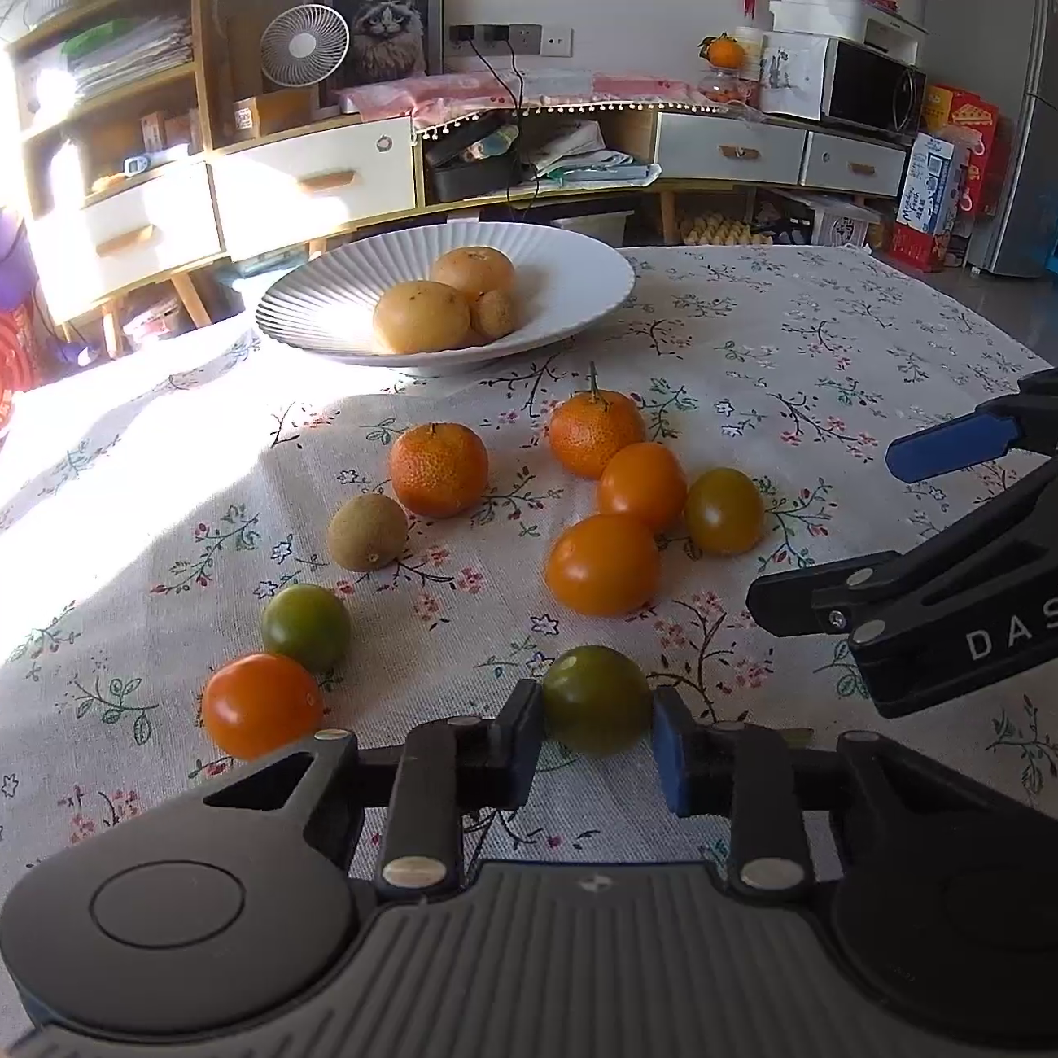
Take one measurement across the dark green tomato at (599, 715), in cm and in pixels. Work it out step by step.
Real span ≈ 2.7 cm
Edges: (593, 645), (603, 756)
Span in the image = √((603 − 593)² + (756 − 645)²) = 111 px
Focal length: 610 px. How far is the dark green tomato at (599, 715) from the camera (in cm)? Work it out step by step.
Depth = focal length × real span ÷ span in the image = 610 × 2.7 ÷ 111 = 14.8 cm
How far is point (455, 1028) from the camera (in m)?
0.039
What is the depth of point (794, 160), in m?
1.282
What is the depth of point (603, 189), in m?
1.098
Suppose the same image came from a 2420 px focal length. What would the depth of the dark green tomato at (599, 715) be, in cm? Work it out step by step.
Depth = focal length × real span ÷ span in the image = 2420 × 2.7 ÷ 111 = 58.9 cm
